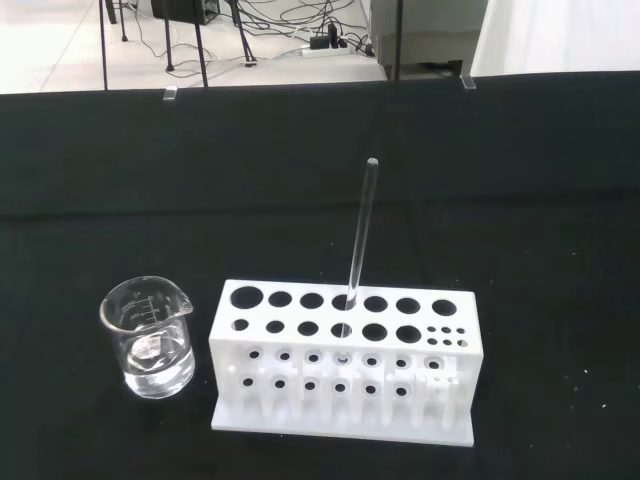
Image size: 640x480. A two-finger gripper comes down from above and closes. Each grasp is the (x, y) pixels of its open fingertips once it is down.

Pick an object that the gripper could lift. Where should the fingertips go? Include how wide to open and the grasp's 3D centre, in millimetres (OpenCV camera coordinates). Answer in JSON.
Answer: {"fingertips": [[353, 181], [354, 210]], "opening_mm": 35, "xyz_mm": [22, -33, 444]}

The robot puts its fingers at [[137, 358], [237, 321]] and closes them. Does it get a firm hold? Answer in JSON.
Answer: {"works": false, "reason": "finger_hits_object"}

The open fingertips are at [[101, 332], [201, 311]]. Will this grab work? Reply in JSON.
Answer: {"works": true}

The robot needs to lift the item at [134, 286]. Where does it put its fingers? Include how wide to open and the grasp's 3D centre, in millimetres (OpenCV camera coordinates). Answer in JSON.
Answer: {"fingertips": [[98, 341], [200, 309]], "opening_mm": 90, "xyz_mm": [-153, 75, 546]}

